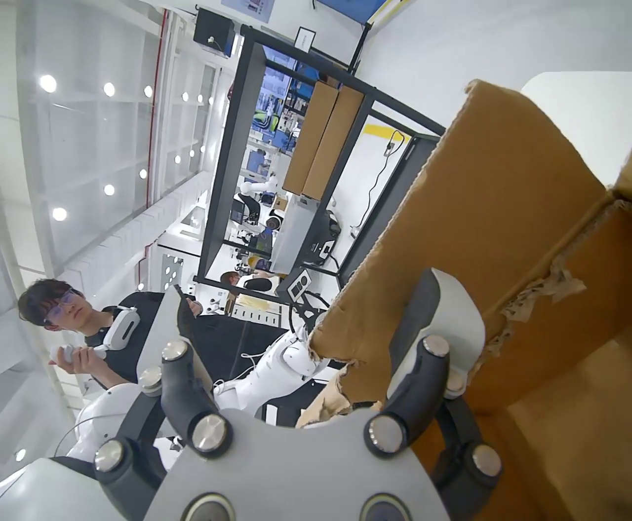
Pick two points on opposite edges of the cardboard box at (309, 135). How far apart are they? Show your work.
True span ≈ 31.0 cm
Endpoints: (289, 191), (328, 85)
Span in the image = √((328 − 289)² + (191 − 85)²) = 113 px
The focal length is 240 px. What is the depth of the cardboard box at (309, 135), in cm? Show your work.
Depth = focal length × true span / span in the image = 240 × 31.0 / 113 = 65.8 cm
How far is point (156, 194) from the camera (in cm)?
498.9
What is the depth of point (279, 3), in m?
3.059
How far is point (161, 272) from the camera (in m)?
4.560
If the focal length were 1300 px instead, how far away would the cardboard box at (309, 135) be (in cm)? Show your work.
Depth = focal length × true span / span in the image = 1300 × 31.0 / 113 = 356.6 cm
